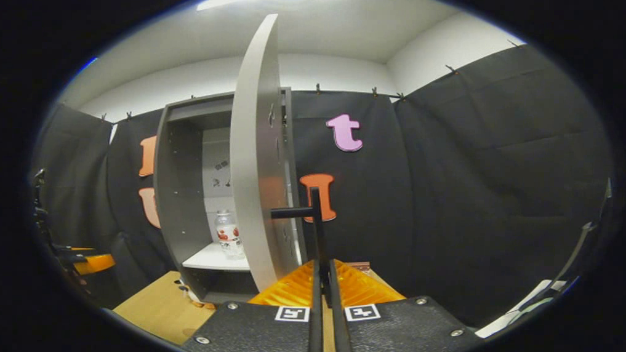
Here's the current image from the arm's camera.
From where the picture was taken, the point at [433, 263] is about eighty-seven centimetres away.
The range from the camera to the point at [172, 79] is one hundred forty-four centimetres.
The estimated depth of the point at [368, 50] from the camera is two hundred three centimetres.
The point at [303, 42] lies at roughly one hundred seventy-nine centimetres from the camera.
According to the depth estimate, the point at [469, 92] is seventy-two centimetres from the camera.
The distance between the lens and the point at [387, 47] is one hundred ninety-four centimetres.
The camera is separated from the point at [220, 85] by one hundred fifty-seven centimetres.
